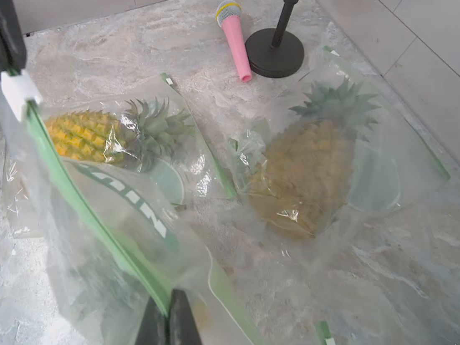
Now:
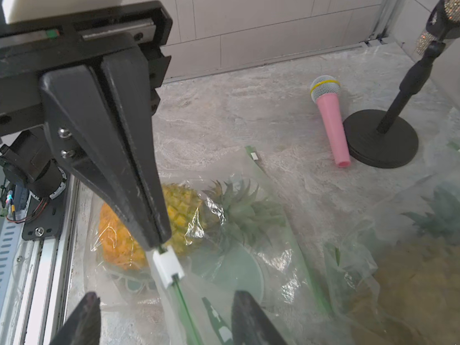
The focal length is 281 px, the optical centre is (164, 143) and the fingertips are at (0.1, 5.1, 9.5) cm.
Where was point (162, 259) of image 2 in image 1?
[13, 82]
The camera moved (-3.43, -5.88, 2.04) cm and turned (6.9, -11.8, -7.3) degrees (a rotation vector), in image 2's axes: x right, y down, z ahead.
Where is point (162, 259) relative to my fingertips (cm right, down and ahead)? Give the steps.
Match in image 1: (13, 82)
Lens distortion: small, but non-square pixels can throw off triangulation
Depth by eye ≈ 12.5 cm
Right of the camera ≈ -0.1 cm
Down from the camera ≈ 4.8 cm
From the fingertips = (right, down, depth) - fingertips = (-0.1, 4.8, 12.5) - (0.1, 5.1, 9.5) = (-0.2, -0.3, 3.0) cm
Would closing now pinch that exact spot? no
